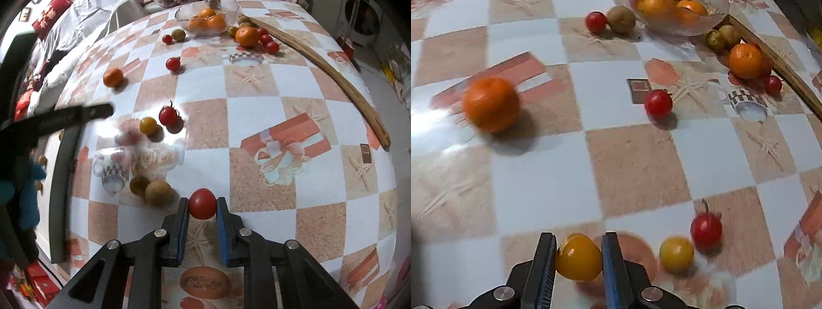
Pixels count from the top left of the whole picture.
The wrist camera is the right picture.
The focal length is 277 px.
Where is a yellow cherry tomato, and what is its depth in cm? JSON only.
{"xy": [578, 258], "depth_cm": 10.9}
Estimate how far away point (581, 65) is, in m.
0.217
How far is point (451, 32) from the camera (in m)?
0.221
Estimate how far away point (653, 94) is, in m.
0.193
